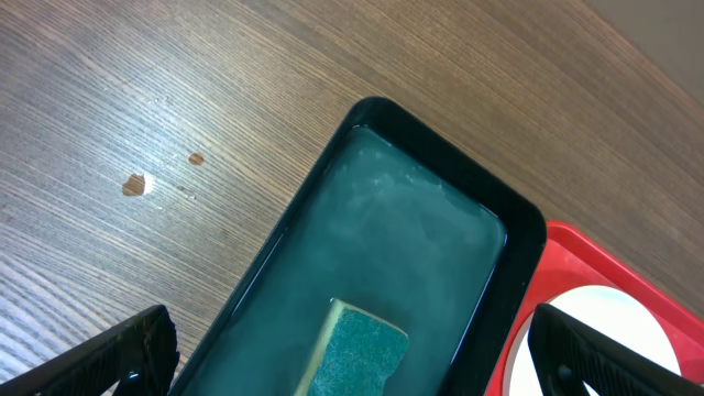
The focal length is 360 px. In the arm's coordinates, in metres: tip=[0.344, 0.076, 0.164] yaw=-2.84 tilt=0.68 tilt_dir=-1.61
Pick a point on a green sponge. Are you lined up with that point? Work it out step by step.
Green sponge: pixel (360, 348)
Where the gripper would land if lowered vertically: (288, 285)
Gap right in the picture ~ 0.047 m
Gap up in the picture ~ -0.040 m
Picture right, in the arm's axes = (cos(yaw), sin(yaw)) = (cos(-2.84), sin(-2.84)) = (-0.955, -0.297)
Picture up, in the arm's axes = (-sin(yaw), cos(yaw)) = (0.297, -0.955)
Move = gap right * picture right + gap up * picture up = 0.047 * (-0.955, -0.297) + (-0.040) * (0.297, -0.955) = (-0.057, 0.024) m
Target = tip + move = (0.344, 0.076) + (-0.057, 0.024) = (0.287, 0.100) m
Length of the move = sqrt((-0.057)**2 + 0.024**2) = 0.062 m
Lined up (within 0.02 m)? 0.062 >= 0.02, so no
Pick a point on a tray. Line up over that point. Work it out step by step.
Tray: pixel (575, 265)
Where the gripper would land if lowered vertically: (288, 285)
Gap right in the picture ~ 0.264 m
Gap up in the picture ~ 0.016 m
Picture right, in the arm's axes = (cos(yaw), sin(yaw)) = (cos(-2.84), sin(-2.84)) = (-0.955, -0.297)
Picture up, in the arm's axes = (-sin(yaw), cos(yaw)) = (0.297, -0.955)
Move = gap right * picture right + gap up * picture up = 0.264 * (-0.955, -0.297) + 0.016 * (0.297, -0.955) = (-0.247, -0.094) m
Target = tip + move = (0.344, 0.076) + (-0.247, -0.094) = (0.097, -0.018) m
Length of the move = sqrt((-0.247)**2 + (-0.094)**2) = 0.264 m
Lined up before moving (within 0.02 m)? 0.264 >= 0.02, so no
